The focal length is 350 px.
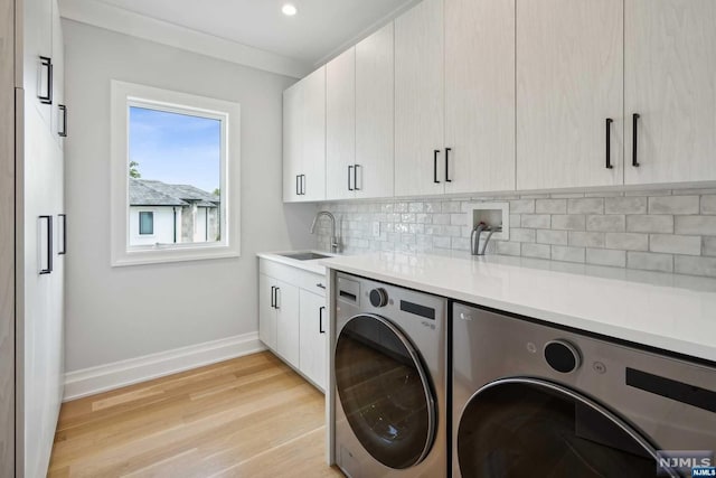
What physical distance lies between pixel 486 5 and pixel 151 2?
7.18 feet

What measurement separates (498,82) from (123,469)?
8.20 feet

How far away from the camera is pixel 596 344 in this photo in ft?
2.53

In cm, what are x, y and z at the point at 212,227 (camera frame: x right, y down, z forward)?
(-126, -10, 303)

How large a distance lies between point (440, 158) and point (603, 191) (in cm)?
71

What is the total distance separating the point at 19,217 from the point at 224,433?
4.98ft

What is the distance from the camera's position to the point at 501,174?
1498 mm

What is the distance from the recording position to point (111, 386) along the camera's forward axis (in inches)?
97.7

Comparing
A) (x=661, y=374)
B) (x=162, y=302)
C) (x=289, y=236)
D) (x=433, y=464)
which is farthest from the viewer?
(x=289, y=236)

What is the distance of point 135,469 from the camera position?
1.70 meters

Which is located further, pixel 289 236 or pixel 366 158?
pixel 289 236

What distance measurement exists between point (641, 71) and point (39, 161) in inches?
82.1

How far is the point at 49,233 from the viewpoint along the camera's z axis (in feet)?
4.60

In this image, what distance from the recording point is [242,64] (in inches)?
117

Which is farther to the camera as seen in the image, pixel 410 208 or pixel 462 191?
pixel 410 208

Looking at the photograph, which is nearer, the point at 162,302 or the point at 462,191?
the point at 462,191

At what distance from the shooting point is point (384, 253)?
2.04 metres

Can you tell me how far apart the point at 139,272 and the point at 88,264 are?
1.02 feet

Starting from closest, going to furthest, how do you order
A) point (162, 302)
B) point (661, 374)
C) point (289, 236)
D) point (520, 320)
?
point (661, 374) < point (520, 320) < point (162, 302) < point (289, 236)

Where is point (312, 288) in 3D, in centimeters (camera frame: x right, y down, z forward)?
(-30, 33, 231)

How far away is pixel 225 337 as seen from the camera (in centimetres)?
300

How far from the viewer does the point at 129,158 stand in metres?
2.58

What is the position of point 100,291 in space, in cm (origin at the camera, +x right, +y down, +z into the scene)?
(-181, 37, 246)
